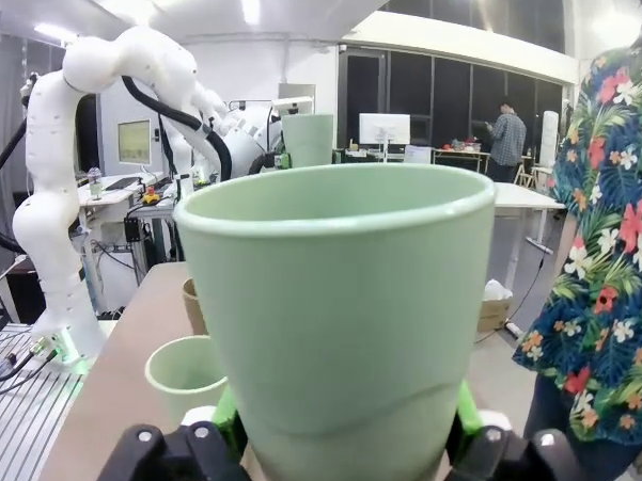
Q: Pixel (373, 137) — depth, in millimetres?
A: 5046
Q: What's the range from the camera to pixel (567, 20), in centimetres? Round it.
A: 478
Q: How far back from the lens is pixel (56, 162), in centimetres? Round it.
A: 62
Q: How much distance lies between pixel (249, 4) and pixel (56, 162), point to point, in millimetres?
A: 4276
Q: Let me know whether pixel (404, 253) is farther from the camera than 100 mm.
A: no
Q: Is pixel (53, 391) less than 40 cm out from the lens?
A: no
